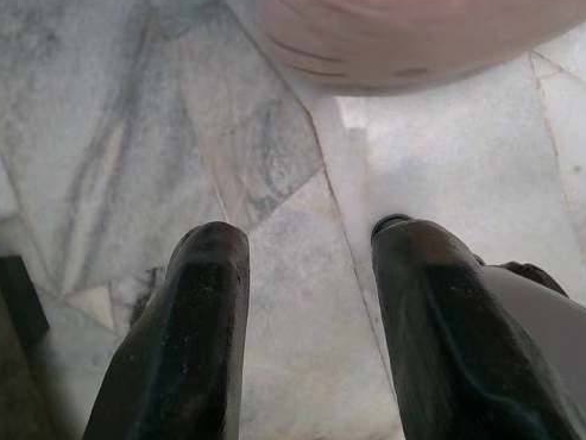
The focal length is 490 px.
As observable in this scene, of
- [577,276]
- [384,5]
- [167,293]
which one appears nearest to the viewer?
[167,293]

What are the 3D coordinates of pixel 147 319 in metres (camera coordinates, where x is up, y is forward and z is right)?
(-0.014, 0.067, -0.020)

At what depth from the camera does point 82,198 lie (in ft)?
2.187

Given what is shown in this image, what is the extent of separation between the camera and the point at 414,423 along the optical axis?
8.1 cm

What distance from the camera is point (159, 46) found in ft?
2.041

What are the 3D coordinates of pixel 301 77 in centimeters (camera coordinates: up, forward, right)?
(18.0, 60.5, 1.0)

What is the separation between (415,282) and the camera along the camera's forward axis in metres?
0.073

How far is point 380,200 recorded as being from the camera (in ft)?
2.025

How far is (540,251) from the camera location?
602 mm

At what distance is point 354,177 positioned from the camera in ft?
2.024

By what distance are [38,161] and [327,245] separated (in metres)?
0.426

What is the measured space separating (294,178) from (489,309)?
0.564 m

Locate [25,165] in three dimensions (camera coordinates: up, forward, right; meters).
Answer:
(0.078, 0.673, -0.385)

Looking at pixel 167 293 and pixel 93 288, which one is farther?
pixel 93 288

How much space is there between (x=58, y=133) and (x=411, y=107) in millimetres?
481

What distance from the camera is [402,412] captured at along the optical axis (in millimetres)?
91

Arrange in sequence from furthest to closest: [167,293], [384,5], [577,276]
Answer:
[577,276] > [384,5] > [167,293]

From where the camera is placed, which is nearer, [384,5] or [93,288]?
[384,5]

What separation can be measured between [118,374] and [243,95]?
0.588m

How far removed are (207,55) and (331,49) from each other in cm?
28.0

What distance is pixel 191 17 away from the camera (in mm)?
611

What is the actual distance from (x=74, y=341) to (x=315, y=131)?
1.539ft
